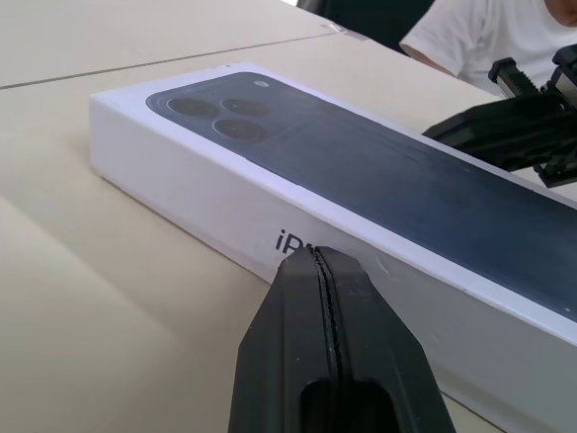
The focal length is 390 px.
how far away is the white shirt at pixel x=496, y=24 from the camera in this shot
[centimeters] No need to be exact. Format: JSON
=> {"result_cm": 86}
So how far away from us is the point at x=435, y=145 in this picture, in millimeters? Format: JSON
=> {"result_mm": 167}
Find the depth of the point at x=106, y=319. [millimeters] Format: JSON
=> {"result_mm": 95}
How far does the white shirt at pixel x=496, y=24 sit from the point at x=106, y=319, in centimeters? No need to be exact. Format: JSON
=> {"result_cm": 101}
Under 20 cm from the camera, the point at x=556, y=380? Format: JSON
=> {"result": true}
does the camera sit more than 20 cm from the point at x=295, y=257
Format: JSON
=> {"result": false}
